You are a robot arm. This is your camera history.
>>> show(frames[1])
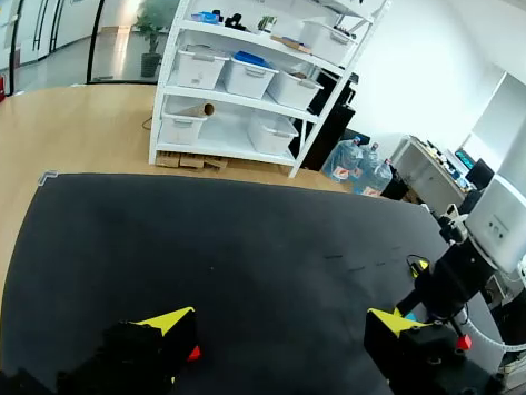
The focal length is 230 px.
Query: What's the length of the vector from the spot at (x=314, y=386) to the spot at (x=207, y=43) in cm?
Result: approx. 185cm
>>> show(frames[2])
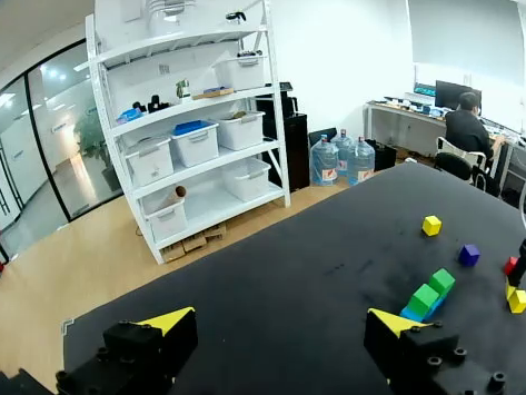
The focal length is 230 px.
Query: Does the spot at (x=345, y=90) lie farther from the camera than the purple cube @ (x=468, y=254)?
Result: yes
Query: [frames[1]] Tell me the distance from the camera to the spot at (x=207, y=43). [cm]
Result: approx. 139cm
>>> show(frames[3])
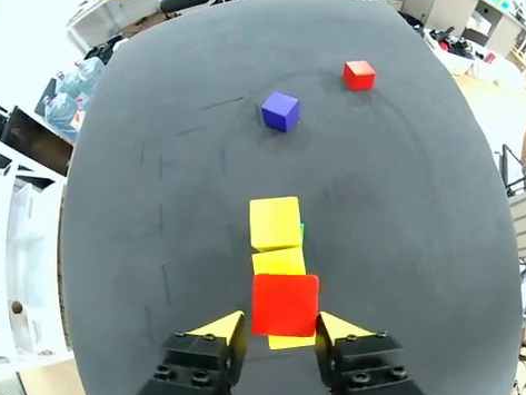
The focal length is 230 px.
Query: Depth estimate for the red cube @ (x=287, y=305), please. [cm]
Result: approx. 10cm
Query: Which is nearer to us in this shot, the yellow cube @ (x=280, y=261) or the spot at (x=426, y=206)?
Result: the yellow cube @ (x=280, y=261)
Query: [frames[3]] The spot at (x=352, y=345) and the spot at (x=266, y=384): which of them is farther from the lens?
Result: the spot at (x=266, y=384)
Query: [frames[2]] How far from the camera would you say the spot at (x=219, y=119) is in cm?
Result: approx. 167cm
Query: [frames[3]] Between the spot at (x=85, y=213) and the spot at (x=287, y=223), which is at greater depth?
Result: the spot at (x=85, y=213)
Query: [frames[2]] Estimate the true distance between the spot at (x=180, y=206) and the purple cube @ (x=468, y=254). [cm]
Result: approx. 148cm
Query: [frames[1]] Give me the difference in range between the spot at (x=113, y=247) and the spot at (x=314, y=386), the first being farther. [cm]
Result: approx. 5cm
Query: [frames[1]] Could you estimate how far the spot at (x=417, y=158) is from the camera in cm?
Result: approx. 278cm
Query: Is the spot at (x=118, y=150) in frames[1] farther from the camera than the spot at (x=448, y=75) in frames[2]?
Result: no
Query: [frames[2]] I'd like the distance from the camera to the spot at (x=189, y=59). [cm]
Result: approx. 151cm
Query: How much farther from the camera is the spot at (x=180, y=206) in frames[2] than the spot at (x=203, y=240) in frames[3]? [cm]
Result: 122cm
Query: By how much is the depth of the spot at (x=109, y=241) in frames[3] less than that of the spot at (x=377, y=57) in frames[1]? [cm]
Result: 162cm
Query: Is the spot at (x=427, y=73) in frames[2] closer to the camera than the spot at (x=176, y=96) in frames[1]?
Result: no
